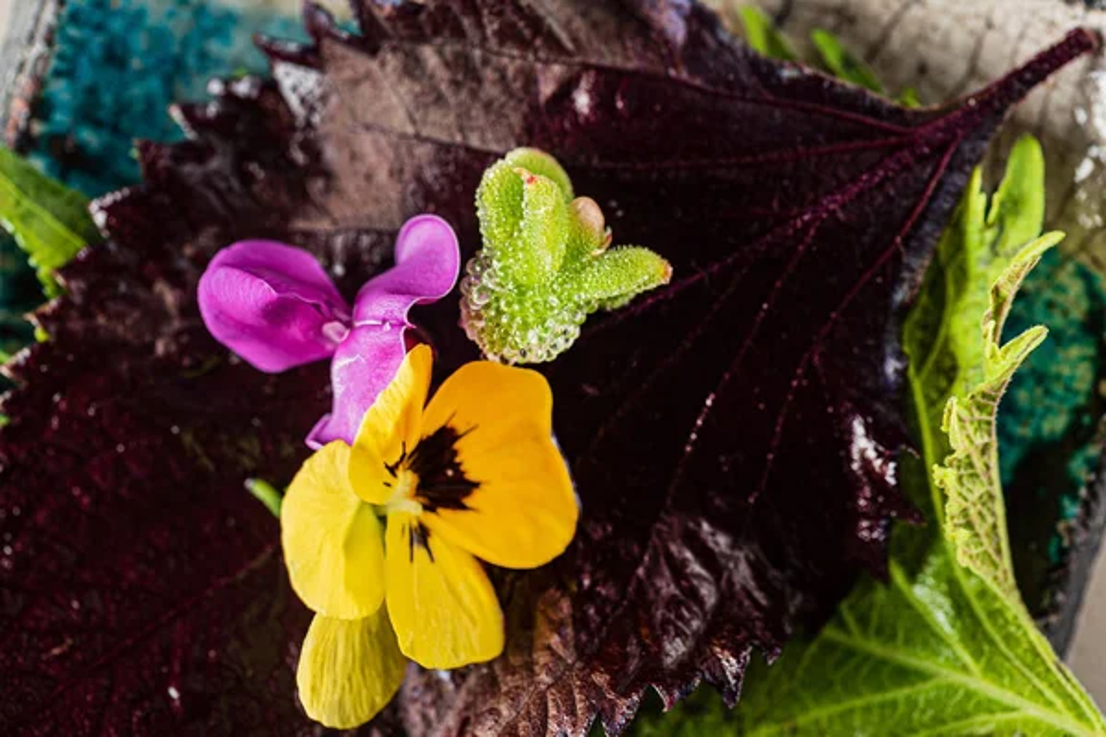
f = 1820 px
the yellow viola flower at 421,531 length estimate (cm): 3.4
estimated width of the yellow viola flower at 421,531 (cm): 2.2
required jaw opening for the purple flower petal at 271,304 (cm): 1.1
camera range to the green succulent sprout at 544,262 (cm): 14.4
